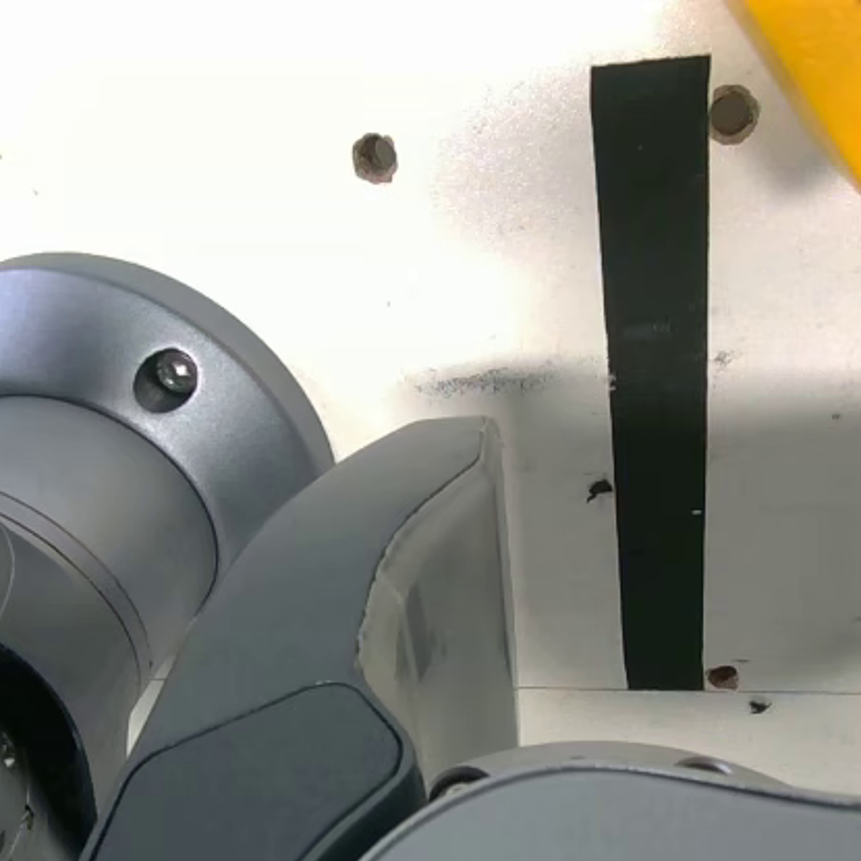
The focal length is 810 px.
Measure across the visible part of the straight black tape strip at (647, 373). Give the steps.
Actual size: about 1.9 cm
Endpoints: (613, 373), (706, 373)
Size in pixels = 706 - 613 = 93 px
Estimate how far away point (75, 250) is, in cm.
17.0
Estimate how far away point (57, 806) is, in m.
0.14
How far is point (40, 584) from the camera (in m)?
0.13
